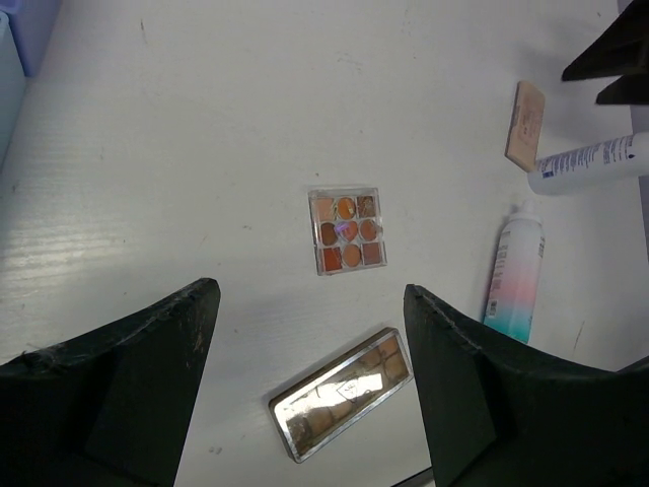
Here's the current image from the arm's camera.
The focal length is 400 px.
1. From the wrist camera's view, toward which side should the white bottle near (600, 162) be moved to get in line with the gripper? Format: JSON
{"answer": "left"}
2. Which way in the frame, right or left, does the multicolour palette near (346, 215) need to be nudged to align with the gripper? Format: JSON
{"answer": "left"}
